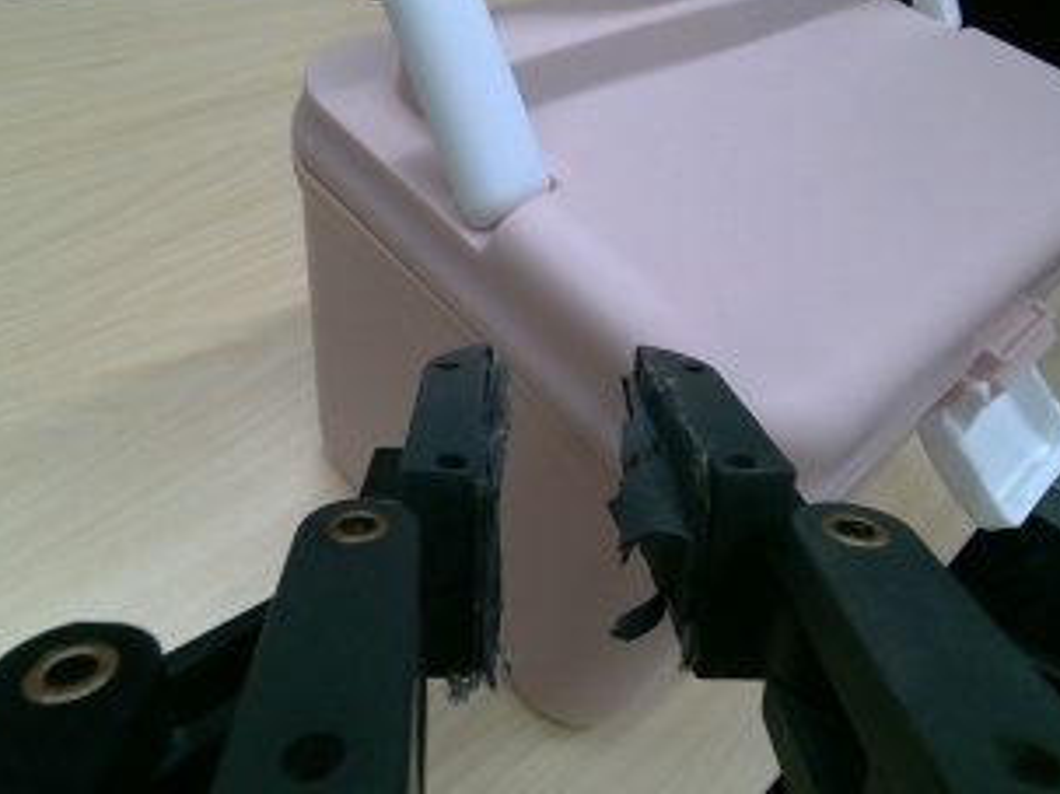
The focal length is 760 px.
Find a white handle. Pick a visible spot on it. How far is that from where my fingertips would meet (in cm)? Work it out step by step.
Where the fingertips would meet: pixel (569, 417), depth ≈ 11.2 cm
White handle: pixel (435, 8), depth ≈ 14.1 cm
Ahead = object depth - fingertip depth = 14.1 - 11.2 = 2.9 cm
Right of the fingertips ≈ -2.2 cm
Down from the fingertips ≈ -7.5 cm
Distance = √(ahead² + right² + down²) = √(2.9² + (-2.2)² + (-7.5)²) = 8.3 cm
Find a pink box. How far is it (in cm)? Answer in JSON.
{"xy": [841, 180], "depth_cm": 17.9}
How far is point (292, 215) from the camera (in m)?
0.372
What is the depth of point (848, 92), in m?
0.206
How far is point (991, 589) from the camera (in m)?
0.370
